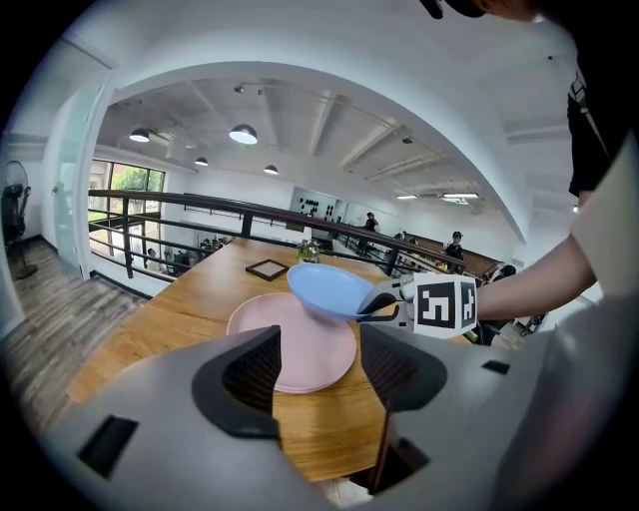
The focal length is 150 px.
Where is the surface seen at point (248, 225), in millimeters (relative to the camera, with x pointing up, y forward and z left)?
(216, 1009, 518)

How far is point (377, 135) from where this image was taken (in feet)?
9.775

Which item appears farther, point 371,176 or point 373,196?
point 373,196

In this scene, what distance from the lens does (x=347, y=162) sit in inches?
188.26

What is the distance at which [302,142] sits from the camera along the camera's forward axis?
13.876 ft

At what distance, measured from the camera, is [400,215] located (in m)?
5.701

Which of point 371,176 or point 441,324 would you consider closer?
point 441,324

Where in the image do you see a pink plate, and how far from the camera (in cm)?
(296, 340), 28.4 cm

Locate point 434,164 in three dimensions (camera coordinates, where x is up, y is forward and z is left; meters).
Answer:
(2.476, 3.130, -3.107)

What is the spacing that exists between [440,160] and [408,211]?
2873 mm

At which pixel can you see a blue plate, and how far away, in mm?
[327, 290], 384 mm

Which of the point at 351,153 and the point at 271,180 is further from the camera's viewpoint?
the point at 271,180

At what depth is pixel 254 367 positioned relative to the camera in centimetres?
7.3

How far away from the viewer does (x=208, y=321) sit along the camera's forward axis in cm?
26.0

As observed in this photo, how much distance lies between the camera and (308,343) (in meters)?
0.283

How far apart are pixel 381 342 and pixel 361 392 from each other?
216 mm

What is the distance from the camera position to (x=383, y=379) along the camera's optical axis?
0.267 ft

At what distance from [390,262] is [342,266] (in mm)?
665

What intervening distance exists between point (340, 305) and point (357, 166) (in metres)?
5.979
